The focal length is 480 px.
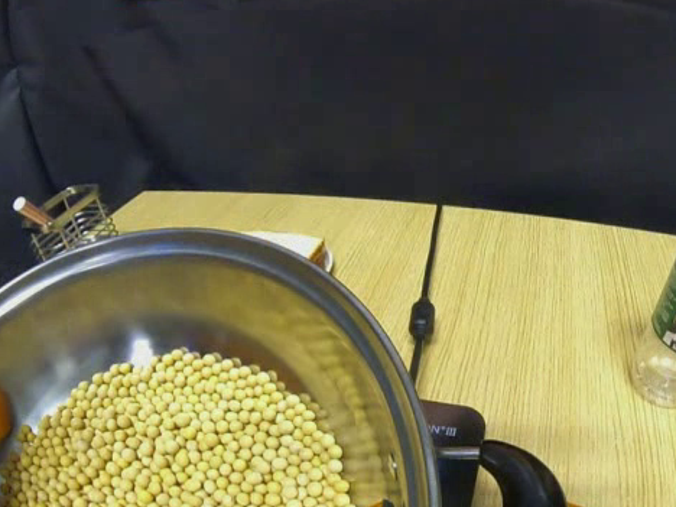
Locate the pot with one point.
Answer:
[172,299]

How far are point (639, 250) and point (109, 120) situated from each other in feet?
2.597

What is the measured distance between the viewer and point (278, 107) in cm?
63.5

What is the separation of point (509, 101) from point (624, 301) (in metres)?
0.310

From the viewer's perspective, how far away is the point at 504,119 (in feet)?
1.730

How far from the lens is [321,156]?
0.652m

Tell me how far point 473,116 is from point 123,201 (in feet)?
1.988

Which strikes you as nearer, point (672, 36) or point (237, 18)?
point (672, 36)

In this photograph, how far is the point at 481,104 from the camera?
0.528m

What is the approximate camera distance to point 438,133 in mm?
572

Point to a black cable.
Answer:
[421,314]

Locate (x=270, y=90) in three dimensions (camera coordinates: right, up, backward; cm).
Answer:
(-10.7, 26.2, -62.2)

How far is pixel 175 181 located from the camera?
2.434 feet

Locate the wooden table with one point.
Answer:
[577,357]

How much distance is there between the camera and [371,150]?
62.2 cm

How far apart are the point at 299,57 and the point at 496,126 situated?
28.6 centimetres

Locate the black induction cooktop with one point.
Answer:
(449,436)

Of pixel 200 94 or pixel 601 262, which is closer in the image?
pixel 601 262

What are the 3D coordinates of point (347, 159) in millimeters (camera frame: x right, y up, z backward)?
(9, 150, -642)

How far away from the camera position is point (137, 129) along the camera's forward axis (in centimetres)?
68.0
